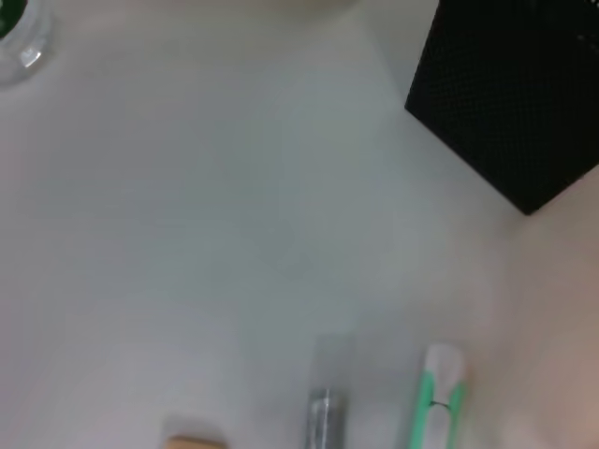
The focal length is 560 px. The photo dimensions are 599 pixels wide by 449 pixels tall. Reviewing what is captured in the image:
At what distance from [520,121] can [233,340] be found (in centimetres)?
13.5

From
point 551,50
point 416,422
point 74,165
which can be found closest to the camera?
point 551,50

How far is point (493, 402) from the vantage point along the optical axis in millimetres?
219

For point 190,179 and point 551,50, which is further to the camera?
point 190,179

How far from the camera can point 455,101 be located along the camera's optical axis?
0.719ft

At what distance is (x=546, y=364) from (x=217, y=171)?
0.154m

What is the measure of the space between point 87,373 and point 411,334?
12.8 centimetres

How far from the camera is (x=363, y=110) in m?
0.251

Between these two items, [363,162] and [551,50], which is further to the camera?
[363,162]

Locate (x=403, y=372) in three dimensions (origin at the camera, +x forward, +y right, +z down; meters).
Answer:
(0.222, 0.038, 0.057)

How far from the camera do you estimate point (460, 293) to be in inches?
9.04

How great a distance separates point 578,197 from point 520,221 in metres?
0.027

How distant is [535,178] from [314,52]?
0.111 m

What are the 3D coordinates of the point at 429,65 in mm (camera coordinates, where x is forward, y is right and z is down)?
(215, 47, -61)

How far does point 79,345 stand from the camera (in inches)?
8.91

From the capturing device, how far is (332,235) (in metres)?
0.236

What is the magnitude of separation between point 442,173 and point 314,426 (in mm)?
116

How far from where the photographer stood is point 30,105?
253 mm

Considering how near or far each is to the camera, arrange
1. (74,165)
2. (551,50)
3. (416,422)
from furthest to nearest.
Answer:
(74,165), (416,422), (551,50)

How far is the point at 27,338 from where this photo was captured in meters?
0.227

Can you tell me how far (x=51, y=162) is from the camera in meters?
0.246

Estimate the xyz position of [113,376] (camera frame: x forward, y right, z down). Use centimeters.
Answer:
(22.3, -7.5, 5.9)

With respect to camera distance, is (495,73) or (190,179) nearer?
(495,73)
